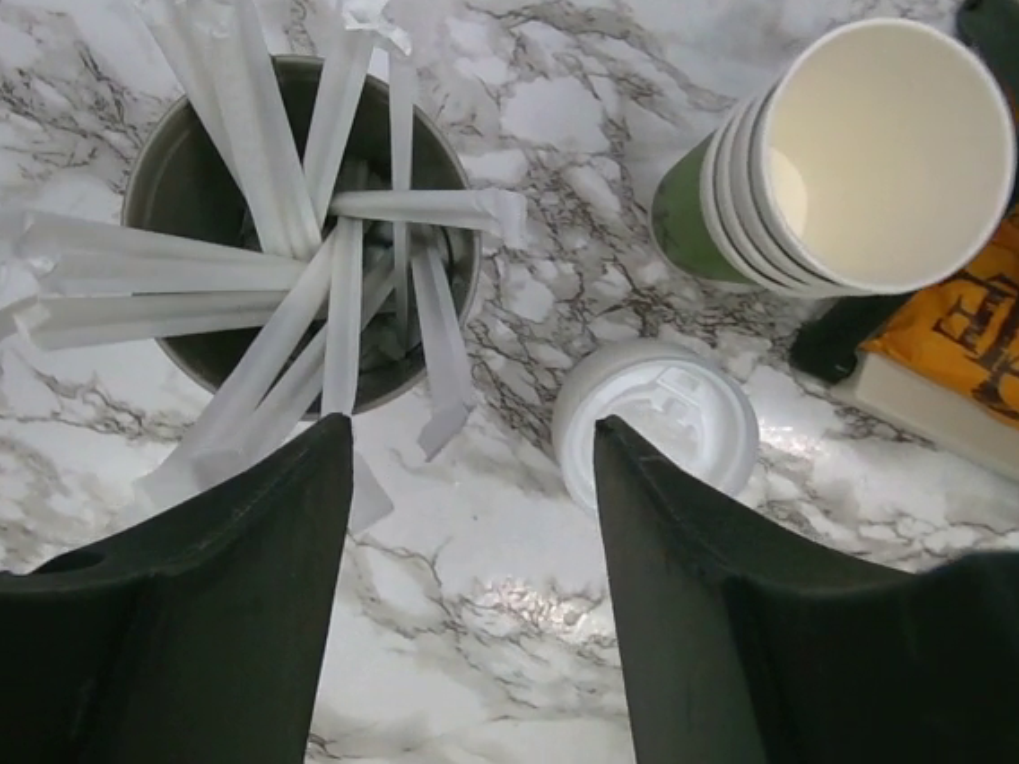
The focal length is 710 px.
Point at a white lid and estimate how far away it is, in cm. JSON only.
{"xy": [671, 395], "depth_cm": 32.8}
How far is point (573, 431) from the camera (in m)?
0.322
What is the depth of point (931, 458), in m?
0.409
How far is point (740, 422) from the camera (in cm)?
32.6
